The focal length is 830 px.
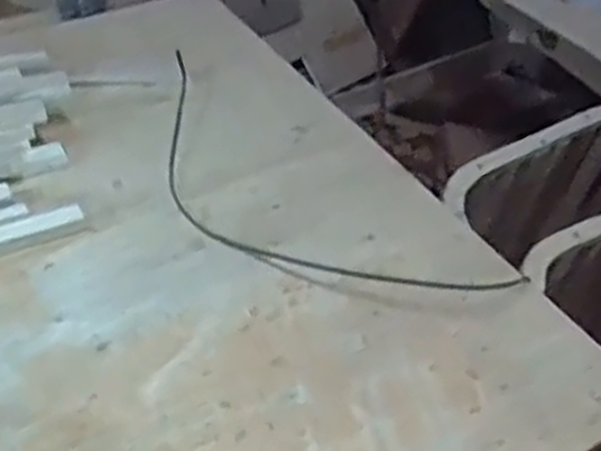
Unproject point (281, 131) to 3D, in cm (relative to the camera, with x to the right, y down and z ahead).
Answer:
(-2.4, -12.1, 106.4)

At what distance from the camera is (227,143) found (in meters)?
1.032

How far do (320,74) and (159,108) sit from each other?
1.183 metres

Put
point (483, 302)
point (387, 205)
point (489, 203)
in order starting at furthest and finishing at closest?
1. point (489, 203)
2. point (387, 205)
3. point (483, 302)

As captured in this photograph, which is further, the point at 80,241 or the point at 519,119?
the point at 519,119

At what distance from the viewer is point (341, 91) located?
2230mm

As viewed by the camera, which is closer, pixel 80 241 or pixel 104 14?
pixel 80 241

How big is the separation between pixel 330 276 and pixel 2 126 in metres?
0.429

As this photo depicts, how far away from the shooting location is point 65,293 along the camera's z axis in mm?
839

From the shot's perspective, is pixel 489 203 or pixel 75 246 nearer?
pixel 75 246

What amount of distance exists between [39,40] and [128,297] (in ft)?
1.604

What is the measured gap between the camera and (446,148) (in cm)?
200.2

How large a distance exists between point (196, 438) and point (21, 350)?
0.194m

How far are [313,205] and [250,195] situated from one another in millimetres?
75

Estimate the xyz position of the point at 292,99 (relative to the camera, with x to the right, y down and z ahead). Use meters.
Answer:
(-0.011, -0.170, 1.112)

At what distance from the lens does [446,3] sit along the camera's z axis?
2.234 metres

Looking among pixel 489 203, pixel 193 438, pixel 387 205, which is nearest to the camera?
pixel 193 438

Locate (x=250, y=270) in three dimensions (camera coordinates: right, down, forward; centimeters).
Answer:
(-5.4, 4.9, 88.9)

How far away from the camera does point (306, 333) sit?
2.734 ft

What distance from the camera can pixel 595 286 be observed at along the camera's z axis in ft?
3.230

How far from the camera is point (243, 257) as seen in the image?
0.904 m

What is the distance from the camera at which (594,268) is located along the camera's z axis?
1007 mm

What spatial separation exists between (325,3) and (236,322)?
5.008 ft
